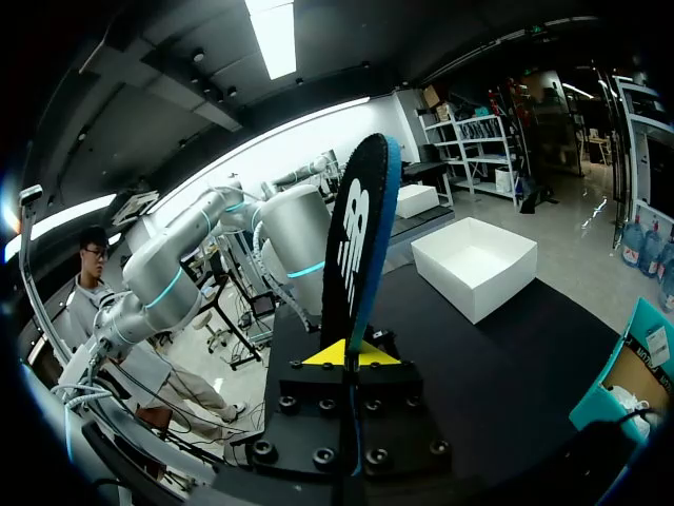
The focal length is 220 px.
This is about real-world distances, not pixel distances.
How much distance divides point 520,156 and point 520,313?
10.078 ft

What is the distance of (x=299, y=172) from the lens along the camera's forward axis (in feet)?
4.84

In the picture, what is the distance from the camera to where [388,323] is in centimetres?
71.3

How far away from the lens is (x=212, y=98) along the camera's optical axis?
81.85 inches

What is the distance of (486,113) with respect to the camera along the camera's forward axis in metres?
2.28

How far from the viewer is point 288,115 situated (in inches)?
147.43

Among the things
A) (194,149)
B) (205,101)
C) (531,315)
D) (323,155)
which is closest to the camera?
(531,315)

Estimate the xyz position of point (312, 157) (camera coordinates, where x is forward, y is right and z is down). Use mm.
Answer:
(4108, -826, -2067)

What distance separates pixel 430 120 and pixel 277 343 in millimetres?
5221

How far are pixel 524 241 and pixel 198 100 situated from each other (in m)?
3.49

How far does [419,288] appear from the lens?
0.81 m

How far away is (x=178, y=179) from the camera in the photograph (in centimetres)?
363.3

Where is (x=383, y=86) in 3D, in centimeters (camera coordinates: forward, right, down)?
(378.9, 68.5, -383.0)

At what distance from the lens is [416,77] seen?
3.44 meters

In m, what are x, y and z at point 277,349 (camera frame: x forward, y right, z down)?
(0.783, -0.296, 0.353)

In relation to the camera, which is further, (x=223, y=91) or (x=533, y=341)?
(x=223, y=91)

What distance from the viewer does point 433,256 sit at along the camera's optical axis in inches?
33.76

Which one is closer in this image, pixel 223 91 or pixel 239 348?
pixel 239 348

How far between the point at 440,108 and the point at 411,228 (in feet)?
12.75

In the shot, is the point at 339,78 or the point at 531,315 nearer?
the point at 531,315

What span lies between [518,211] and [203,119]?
5.75 m

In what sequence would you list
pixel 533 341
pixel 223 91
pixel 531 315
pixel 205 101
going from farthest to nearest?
pixel 223 91, pixel 205 101, pixel 531 315, pixel 533 341

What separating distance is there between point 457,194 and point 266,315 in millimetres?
4045
